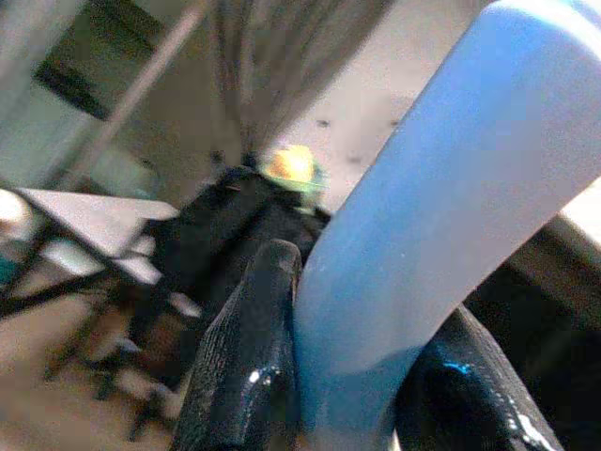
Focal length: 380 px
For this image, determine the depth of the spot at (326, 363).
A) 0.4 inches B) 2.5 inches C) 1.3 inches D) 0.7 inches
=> B
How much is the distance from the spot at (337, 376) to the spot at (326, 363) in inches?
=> 0.1 inches
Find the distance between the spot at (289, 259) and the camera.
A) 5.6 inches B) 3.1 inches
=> B
